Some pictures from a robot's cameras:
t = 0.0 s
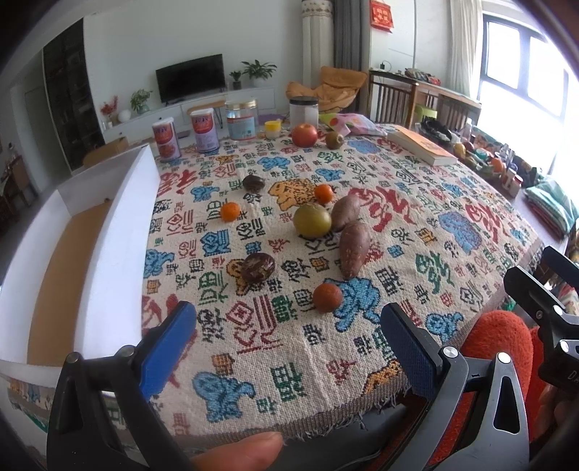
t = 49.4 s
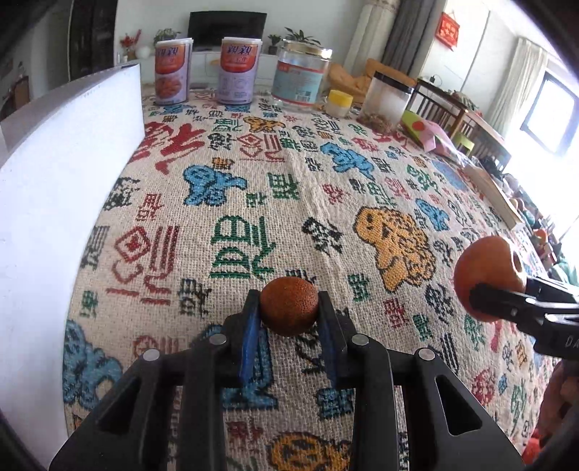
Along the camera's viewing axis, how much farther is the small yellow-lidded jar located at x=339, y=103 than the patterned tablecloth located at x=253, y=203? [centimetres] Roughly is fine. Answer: Measured from the camera, the small yellow-lidded jar located at x=339, y=103 sits behind the patterned tablecloth located at x=253, y=203 by 17 cm.
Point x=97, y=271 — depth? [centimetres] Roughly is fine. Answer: Point x=97, y=271 is at a depth of 11 cm.
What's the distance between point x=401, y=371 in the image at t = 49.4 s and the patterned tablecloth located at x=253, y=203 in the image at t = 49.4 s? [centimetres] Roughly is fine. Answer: Going straight from point x=401, y=371 in the image at t = 49.4 s to the patterned tablecloth located at x=253, y=203 in the image at t = 49.4 s covers 16 cm.
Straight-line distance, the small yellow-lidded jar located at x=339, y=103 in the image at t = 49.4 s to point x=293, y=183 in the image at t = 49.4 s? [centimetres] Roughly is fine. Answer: Point x=293, y=183 in the image at t = 49.4 s lies at a distance from the small yellow-lidded jar located at x=339, y=103 in the image at t = 49.4 s of about 26 cm.
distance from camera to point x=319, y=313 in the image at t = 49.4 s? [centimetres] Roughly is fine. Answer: The estimated depth of point x=319, y=313 in the image at t = 49.4 s from the camera is 10 cm.
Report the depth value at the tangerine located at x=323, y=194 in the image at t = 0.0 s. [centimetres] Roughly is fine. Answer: The tangerine located at x=323, y=194 in the image at t = 0.0 s lies at roughly 36 cm from the camera.
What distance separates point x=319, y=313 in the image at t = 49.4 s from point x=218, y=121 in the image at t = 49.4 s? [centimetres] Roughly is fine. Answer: The estimated distance from point x=218, y=121 in the image at t = 49.4 s to point x=319, y=313 in the image at t = 49.4 s is 28 cm.
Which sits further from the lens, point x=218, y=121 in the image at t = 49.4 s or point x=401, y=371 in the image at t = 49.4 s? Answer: Of point x=401, y=371 in the image at t = 49.4 s and point x=218, y=121 in the image at t = 49.4 s, the camera is farther from point x=218, y=121 in the image at t = 49.4 s.
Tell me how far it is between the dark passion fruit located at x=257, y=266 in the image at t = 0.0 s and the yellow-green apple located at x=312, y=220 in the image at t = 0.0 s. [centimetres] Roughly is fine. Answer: Measured in 3D, the distance from the dark passion fruit located at x=257, y=266 in the image at t = 0.0 s to the yellow-green apple located at x=312, y=220 in the image at t = 0.0 s is 10 cm.
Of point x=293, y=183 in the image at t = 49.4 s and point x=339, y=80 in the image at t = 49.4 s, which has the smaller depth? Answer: Between point x=293, y=183 in the image at t = 49.4 s and point x=339, y=80 in the image at t = 49.4 s, the one closer to the camera is point x=293, y=183 in the image at t = 49.4 s.
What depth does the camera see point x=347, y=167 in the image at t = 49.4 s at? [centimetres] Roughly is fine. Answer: By my estimate, point x=347, y=167 in the image at t = 49.4 s is 25 cm from the camera.
